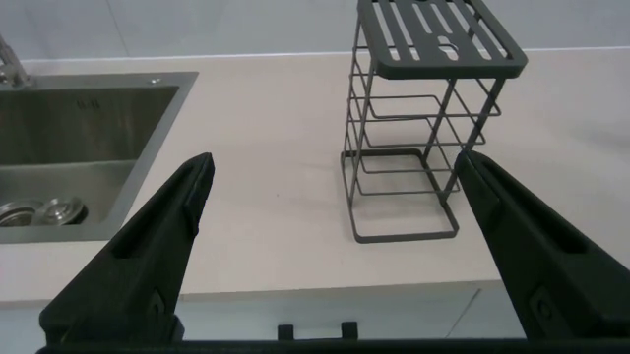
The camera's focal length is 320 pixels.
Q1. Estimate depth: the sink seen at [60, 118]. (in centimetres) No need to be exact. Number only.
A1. 62

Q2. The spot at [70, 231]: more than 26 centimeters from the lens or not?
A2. yes

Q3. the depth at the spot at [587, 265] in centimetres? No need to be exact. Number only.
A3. 8

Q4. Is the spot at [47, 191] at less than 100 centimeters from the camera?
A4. yes

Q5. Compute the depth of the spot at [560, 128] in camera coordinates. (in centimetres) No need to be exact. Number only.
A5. 52

